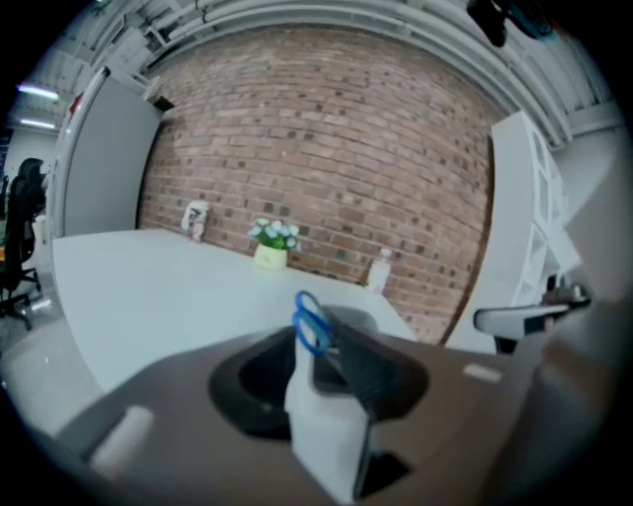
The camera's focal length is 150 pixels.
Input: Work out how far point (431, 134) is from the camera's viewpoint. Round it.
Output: About 52 centimetres
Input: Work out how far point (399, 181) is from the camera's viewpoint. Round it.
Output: About 57 centimetres
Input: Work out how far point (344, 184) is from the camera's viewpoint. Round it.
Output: About 58 centimetres
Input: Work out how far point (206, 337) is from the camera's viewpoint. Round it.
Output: About 18 centimetres
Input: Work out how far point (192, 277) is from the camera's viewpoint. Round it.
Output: About 32 centimetres
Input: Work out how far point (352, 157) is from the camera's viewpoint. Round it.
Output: About 56 centimetres
